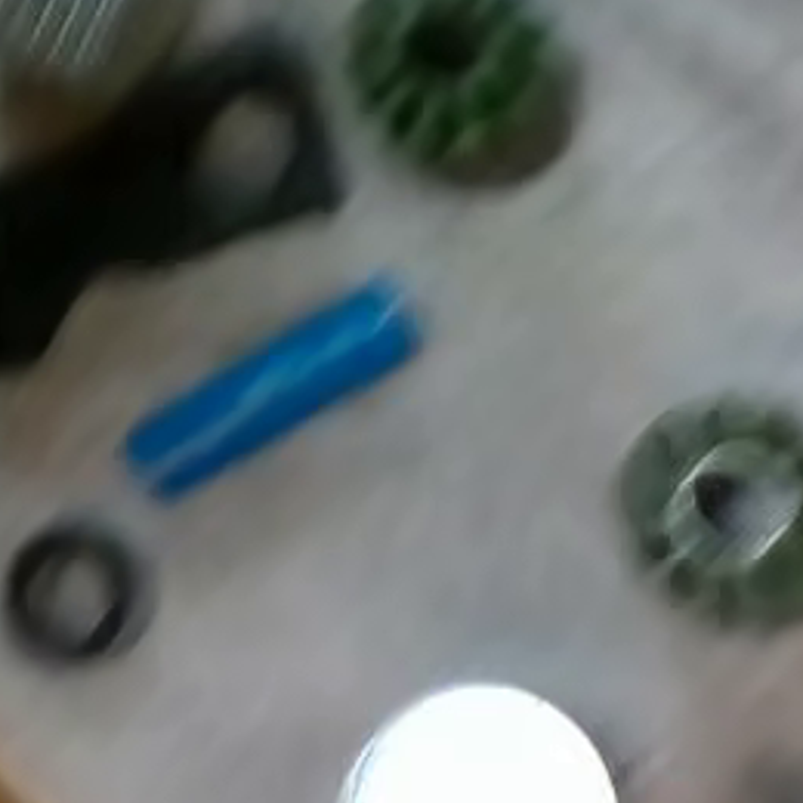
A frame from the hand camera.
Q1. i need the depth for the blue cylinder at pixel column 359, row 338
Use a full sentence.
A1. The distance between the lens and the blue cylinder at pixel column 359, row 338 is 0.379 m.

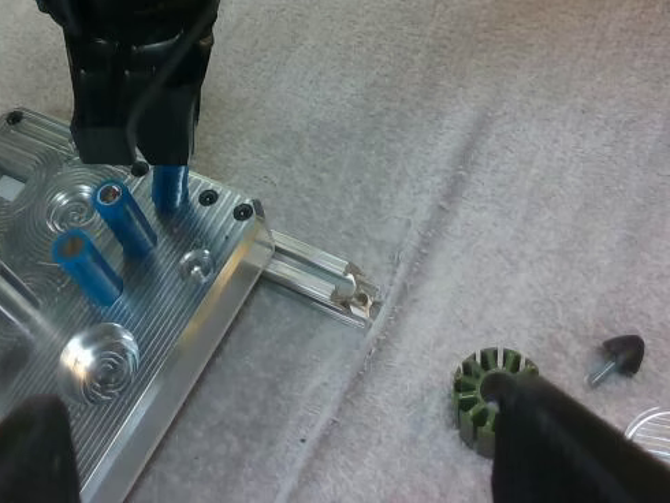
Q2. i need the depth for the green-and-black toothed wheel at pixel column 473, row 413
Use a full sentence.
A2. The distance between the lens and the green-and-black toothed wheel at pixel column 473, row 413 is 0.370 m.

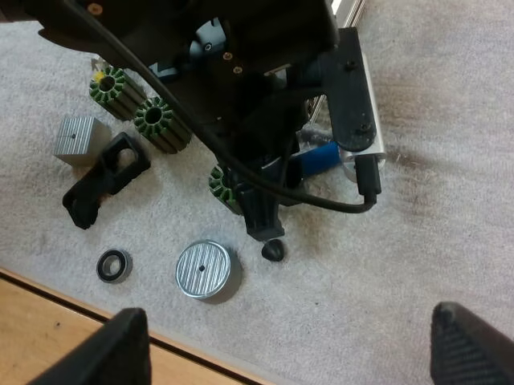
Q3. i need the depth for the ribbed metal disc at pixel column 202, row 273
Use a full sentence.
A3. The distance between the lens and the ribbed metal disc at pixel column 202, row 273 is 0.395 m.

